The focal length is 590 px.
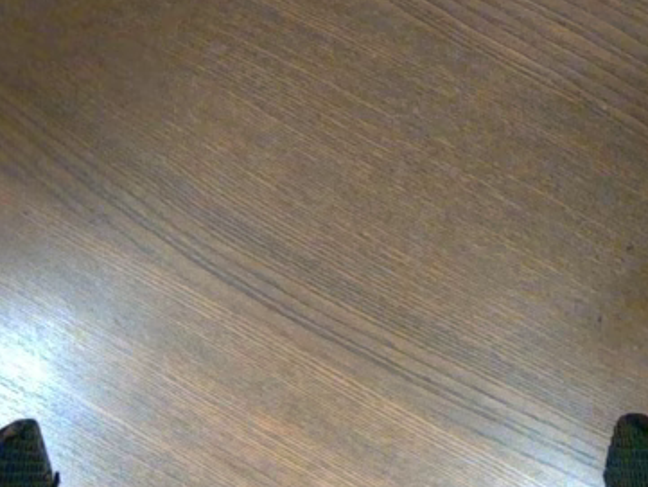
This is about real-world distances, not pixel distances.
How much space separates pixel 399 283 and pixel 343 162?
6.8 centimetres

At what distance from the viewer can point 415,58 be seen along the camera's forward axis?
0.930 ft

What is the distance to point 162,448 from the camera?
0.343 m

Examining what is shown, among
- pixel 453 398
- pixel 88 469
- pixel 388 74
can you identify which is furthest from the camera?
pixel 88 469

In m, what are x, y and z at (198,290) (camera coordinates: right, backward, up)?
(-0.069, -0.323, -0.026)

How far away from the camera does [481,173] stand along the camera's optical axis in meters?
0.287

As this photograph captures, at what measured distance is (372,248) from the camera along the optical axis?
0.993 ft

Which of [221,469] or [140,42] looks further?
[221,469]

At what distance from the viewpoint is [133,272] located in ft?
1.074

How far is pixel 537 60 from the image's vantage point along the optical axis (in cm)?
27.4

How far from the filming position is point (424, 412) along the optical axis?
312mm

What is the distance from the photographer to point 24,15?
31.4cm

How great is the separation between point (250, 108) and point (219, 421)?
17.5 cm

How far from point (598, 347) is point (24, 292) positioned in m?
0.318

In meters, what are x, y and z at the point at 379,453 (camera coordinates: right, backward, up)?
(0.031, -0.321, -0.116)

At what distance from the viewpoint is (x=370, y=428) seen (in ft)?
1.047

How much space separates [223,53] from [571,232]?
0.647 feet

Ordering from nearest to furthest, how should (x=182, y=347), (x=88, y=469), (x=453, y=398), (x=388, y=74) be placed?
1. (x=388, y=74)
2. (x=453, y=398)
3. (x=182, y=347)
4. (x=88, y=469)

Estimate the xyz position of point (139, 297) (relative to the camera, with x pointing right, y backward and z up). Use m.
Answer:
(-0.104, -0.330, -0.030)

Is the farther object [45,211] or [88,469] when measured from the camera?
[88,469]

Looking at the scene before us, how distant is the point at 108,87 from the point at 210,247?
0.331ft

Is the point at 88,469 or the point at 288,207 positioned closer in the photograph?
the point at 288,207

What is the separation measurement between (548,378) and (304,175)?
164 millimetres
